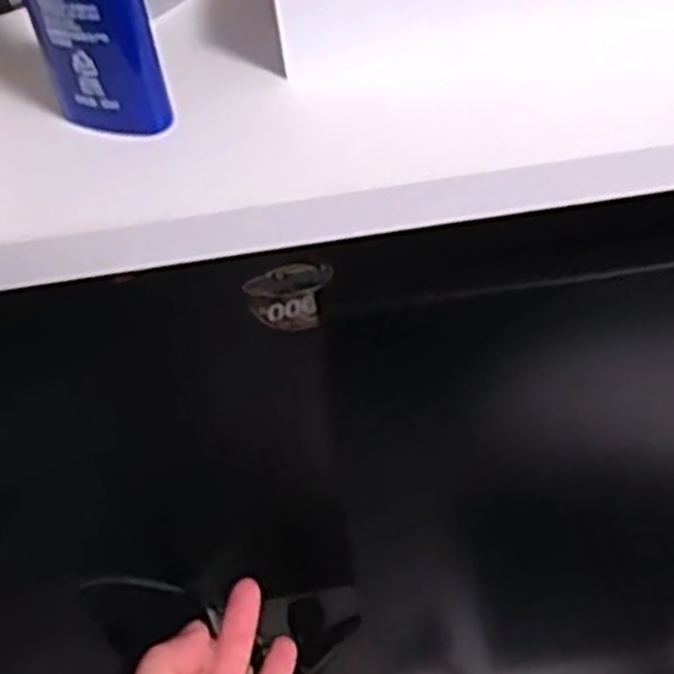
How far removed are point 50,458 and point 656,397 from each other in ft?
1.369

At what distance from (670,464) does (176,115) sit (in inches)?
21.01

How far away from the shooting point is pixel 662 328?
0.671 metres

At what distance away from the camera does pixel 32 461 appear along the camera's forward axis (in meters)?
0.594

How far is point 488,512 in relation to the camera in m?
0.710

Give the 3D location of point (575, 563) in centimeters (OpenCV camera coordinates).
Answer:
(17.5, 16.5, 70.6)

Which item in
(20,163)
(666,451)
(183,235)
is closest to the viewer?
(183,235)

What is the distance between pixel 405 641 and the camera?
66.1 centimetres

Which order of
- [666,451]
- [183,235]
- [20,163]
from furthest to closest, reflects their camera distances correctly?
[666,451], [20,163], [183,235]

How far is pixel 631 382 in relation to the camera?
68.6 centimetres

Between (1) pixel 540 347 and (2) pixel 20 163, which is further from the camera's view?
(1) pixel 540 347

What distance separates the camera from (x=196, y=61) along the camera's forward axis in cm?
27.7

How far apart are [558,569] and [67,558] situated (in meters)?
0.350

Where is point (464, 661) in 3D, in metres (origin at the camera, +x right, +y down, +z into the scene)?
(0.090, 0.229, 0.685)

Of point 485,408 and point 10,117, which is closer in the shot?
point 10,117

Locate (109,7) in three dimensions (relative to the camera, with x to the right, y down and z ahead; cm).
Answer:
(-5.6, -8.1, 23.1)

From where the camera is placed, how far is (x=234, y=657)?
0.436m

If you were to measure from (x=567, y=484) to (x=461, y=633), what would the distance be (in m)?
0.132

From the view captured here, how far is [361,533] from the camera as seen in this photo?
684 mm

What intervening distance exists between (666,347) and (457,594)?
0.231 meters

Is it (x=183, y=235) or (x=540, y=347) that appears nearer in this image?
(x=183, y=235)

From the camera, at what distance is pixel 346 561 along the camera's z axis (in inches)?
26.76

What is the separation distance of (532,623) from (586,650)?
43mm
